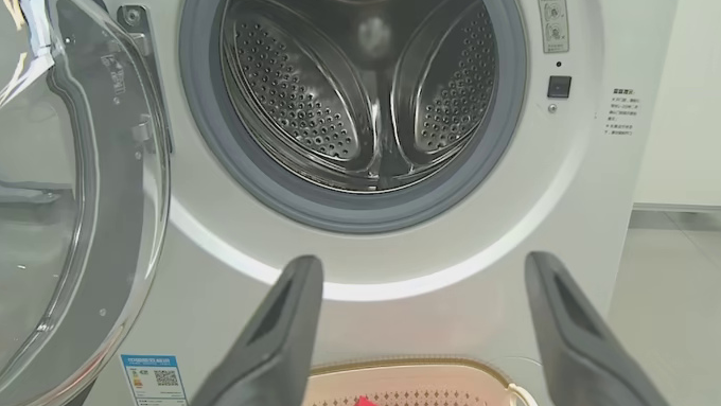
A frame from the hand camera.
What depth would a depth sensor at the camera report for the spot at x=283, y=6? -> about 0.542m
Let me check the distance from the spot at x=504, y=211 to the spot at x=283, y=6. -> about 0.314m
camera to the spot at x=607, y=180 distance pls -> about 0.520m
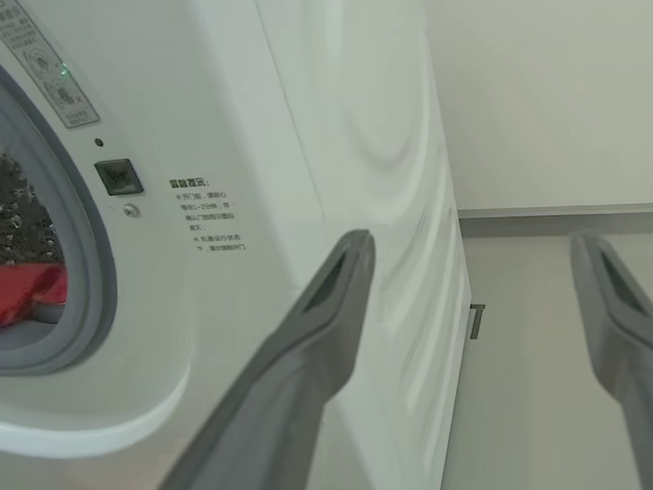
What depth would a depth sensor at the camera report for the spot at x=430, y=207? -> about 0.613m
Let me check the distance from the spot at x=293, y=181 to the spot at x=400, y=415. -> about 0.263m
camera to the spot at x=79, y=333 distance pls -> about 0.428m
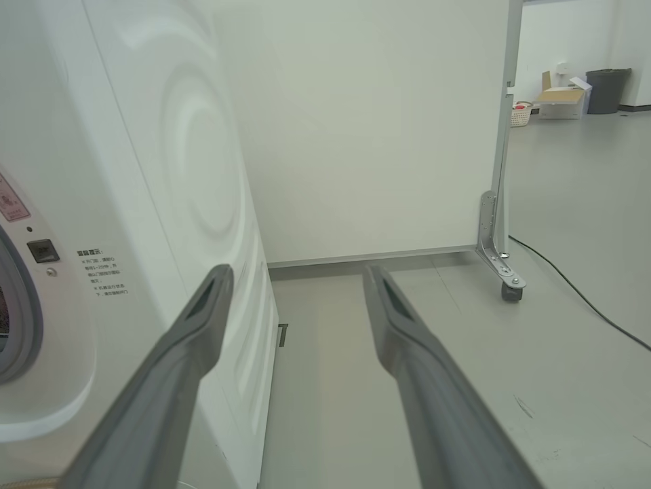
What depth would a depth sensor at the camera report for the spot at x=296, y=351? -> about 0.804m
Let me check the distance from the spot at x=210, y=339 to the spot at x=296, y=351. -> about 0.763m
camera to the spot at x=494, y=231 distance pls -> about 1.012m
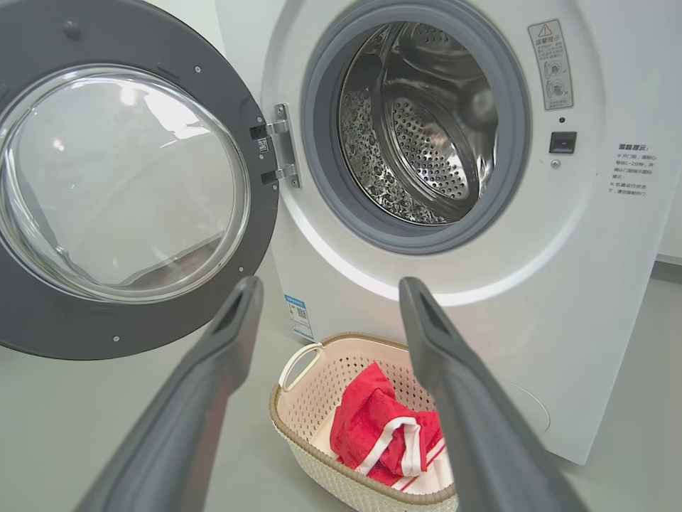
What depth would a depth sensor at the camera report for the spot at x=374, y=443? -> about 0.490m
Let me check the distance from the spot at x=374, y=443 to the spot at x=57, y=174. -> about 0.527m
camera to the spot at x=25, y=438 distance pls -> about 0.661m
